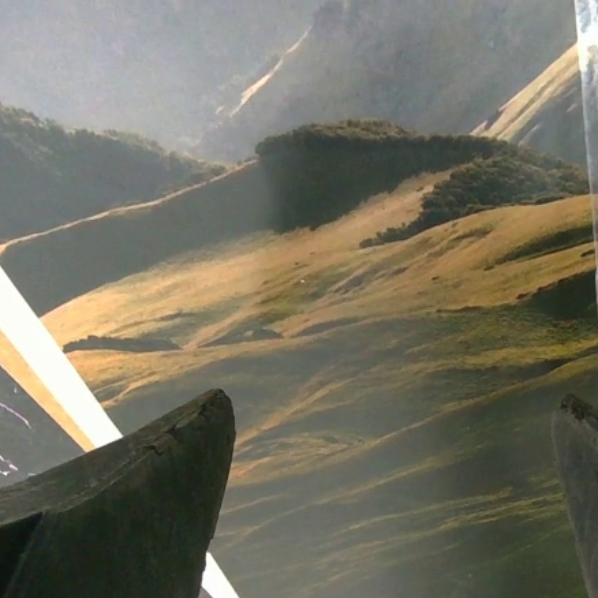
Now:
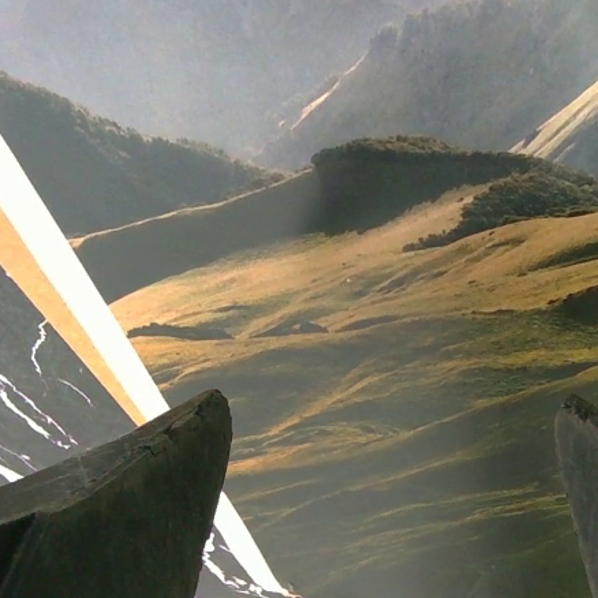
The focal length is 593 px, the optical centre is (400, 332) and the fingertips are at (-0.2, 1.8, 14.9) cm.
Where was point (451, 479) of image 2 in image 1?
[422, 488]
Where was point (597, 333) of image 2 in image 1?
[570, 328]
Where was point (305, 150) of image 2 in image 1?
[247, 139]
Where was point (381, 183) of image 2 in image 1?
[333, 173]
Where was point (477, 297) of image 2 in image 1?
[442, 294]
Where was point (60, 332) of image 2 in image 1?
out of view
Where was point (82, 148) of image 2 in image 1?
out of view
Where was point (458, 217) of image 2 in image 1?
[418, 208]
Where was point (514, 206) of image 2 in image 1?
[477, 194]
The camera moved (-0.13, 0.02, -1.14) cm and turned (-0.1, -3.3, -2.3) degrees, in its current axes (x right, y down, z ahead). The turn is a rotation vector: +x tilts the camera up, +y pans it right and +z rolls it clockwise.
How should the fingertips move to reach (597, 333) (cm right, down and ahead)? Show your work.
Same point in image 1: (570, 328)
Lens distortion: small
Corrected for the turn = (570, 328) rotated by (0.1, 3.3, 2.3) degrees = (608, 335)
Disparity in x = 608 - 597 = 11 px
Pixels from centre = 608 - 400 = 208 px
Depth = (focal length * move right - pixels from centre * move ahead) / disparity = (593 * (-0.13) - 208 * (-1.14)) / 11 = (-77.09 - (-237.12)) / 11 = 160.03 / 11 = 14.5 cm
Right of the camera = (x - centre x) * depth / focal length = (597 - 400) * 14.5 / 593 = 4.8 cm
Down from the camera = (y - centre y) * depth / focal length = (333 - 332) * 14.5 / 593 = 0.0 cm
From the fingertips = (right, down, depth) - fingertips = (4.8, 0.0, 14.5) - (-0.2, 1.8, 14.9) = (5.0, -1.8, -0.4) cm
Between the fingers? no
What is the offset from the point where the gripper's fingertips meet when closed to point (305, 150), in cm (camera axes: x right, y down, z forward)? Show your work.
Same point in image 1: (247, 139)
Lens distortion: small
Corrected for the turn = (247, 139) rotated by (0.1, 3.3, 2.3) degrees = (291, 135)
Disparity in y = 135 - 150 = -15 px
Pixels from centre = 135 - 332 = -197 px
Depth = (focal length * move down - pixels from centre * move ahead) / disparity = (593 * 0.02 - (-197) * (-1.14)) / (-15) = (11.86 - 224.58) / (-15) = -212.72 / (-15) = 14.2 cm
Right of the camera = (x - centre x) * depth / focal length = (305 - 400) * 14.2 / 593 = -2.3 cm
Down from the camera = (y - centre y) * depth / focal length = (150 - 332) * 14.2 / 593 = -4.4 cm
From the fingertips = (right, down, depth) - fingertips = (-2.3, -4.4, 14.2) - (-0.2, 1.8, 14.9) = (-2.1, -6.2, -0.7) cm
Between the fingers? no
